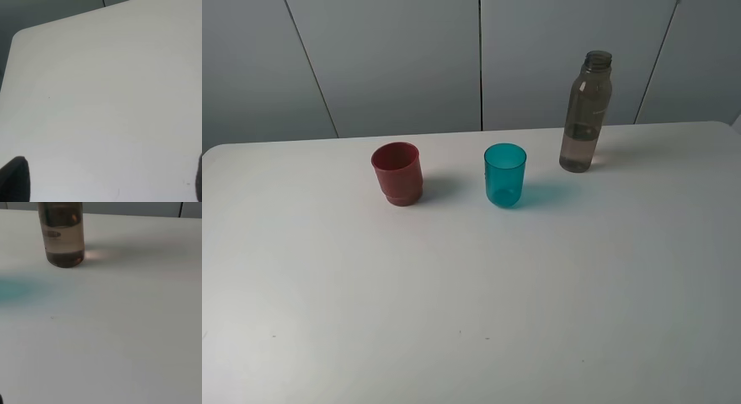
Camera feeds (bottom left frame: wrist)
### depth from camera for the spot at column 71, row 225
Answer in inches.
Around 20.4 inches

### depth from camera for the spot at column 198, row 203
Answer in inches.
Around 29.1 inches

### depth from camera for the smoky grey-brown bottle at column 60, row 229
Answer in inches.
Around 20.4 inches

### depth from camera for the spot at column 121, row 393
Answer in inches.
Around 15.8 inches

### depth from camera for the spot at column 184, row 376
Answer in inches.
Around 16.4 inches

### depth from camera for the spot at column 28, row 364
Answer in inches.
Around 16.9 inches

